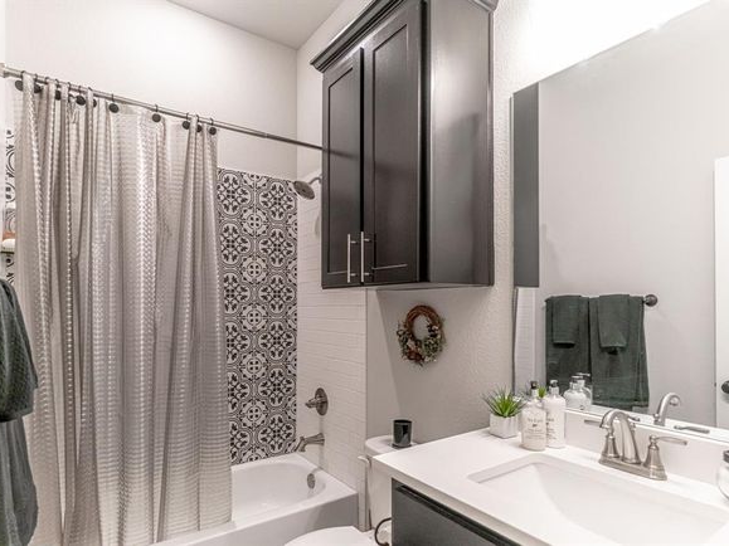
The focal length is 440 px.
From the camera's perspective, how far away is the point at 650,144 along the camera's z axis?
1.08 meters

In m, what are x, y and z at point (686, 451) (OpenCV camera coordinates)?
(0.72, 0.40, 0.97)

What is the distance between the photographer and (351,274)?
1600 millimetres

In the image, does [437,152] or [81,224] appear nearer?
[437,152]

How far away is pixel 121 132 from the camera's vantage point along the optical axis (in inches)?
68.0

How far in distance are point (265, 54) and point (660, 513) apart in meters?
2.81

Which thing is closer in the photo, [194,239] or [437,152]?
[437,152]

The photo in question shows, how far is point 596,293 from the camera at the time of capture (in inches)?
47.2

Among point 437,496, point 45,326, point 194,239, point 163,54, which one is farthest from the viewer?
point 163,54

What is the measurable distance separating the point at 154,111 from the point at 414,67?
115 cm

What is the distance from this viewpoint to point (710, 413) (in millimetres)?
962

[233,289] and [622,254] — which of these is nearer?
[622,254]

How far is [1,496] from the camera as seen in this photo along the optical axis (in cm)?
79

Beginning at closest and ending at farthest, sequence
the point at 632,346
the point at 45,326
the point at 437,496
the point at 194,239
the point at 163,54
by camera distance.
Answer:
the point at 437,496 → the point at 632,346 → the point at 45,326 → the point at 194,239 → the point at 163,54

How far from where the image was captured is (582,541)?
69 centimetres

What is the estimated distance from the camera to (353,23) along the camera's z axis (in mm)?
1562

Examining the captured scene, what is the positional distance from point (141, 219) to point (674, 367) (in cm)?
179

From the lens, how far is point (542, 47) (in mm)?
1336

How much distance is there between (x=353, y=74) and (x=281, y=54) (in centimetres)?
138

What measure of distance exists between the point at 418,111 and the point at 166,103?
1.63m

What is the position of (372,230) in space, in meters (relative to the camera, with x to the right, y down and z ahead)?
(0.03, -0.14, 1.49)

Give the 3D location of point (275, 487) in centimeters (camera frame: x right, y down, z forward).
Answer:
(-50, 121, 248)

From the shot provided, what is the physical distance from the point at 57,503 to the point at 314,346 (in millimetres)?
1327
